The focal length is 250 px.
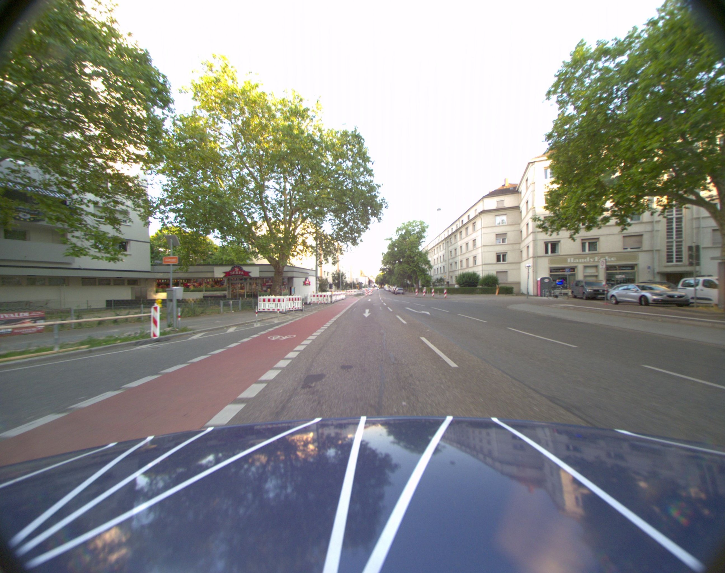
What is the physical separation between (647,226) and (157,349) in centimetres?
4199

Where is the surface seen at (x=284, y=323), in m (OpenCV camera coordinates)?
(-4.18, 1.78, 13.46)

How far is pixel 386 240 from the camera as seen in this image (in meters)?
59.2

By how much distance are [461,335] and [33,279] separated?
3023cm

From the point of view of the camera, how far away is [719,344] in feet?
24.2

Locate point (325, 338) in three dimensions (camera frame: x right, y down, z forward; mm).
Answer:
(-1297, 1676, 8729)

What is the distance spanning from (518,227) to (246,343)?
142 feet

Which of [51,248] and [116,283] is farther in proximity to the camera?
[116,283]

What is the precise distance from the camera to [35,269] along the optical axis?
17812 mm

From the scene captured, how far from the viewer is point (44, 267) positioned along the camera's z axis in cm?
1940

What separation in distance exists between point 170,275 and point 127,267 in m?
3.72

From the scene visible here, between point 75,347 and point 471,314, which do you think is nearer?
point 75,347

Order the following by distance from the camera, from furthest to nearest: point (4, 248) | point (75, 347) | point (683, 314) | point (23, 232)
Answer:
point (23, 232)
point (4, 248)
point (683, 314)
point (75, 347)

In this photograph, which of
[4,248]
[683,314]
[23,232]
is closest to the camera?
[683,314]

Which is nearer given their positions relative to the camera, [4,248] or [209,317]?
[209,317]

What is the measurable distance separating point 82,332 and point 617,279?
144ft

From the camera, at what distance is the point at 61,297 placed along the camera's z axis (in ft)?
65.9

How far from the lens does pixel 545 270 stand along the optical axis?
30.6m

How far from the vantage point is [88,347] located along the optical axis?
7.85m

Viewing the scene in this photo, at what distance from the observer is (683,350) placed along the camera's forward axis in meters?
6.67

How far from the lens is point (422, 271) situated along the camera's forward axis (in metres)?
57.2

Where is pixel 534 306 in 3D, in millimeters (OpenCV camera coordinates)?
(12240, 1226, 18298)

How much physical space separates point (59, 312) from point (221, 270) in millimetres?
10947
